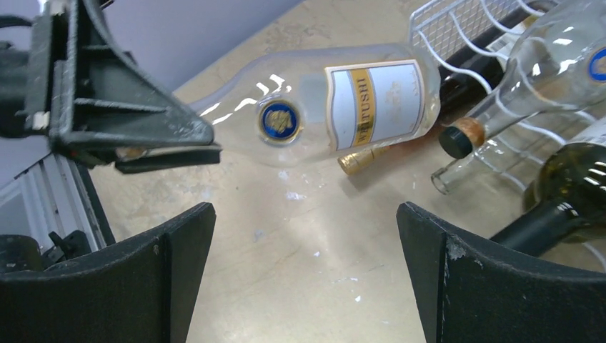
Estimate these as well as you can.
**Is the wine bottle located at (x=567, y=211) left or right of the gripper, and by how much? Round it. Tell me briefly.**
For the wine bottle located at (x=567, y=211): 18 centimeters right.

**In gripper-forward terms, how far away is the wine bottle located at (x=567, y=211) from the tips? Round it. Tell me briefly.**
Approximately 3 centimeters.

